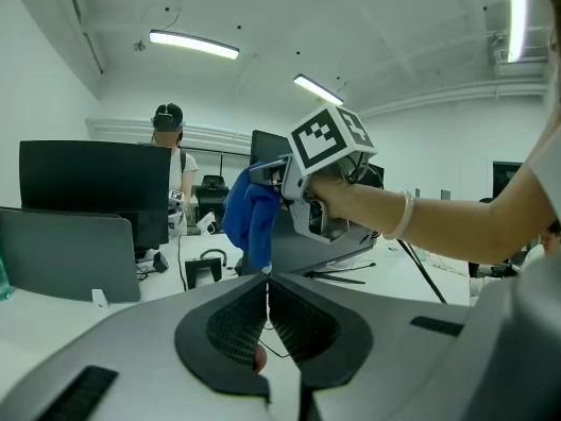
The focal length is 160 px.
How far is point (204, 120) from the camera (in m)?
2.85
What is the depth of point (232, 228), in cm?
27.3
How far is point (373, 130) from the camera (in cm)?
299.9
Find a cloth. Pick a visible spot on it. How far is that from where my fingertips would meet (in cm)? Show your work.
Where the fingertips would meet: at (277, 271), depth ≈ 11.0 cm
Cloth: at (250, 214), depth ≈ 27.3 cm
Ahead = object depth - fingertip depth = 27.3 - 11.0 = 16.3 cm
Right of the fingertips ≈ -3.6 cm
Down from the fingertips ≈ -2.4 cm
Straight-line distance = √(ahead² + right² + down²) = √(16.3² + (-3.6)² + (-2.4)²) = 16.9 cm
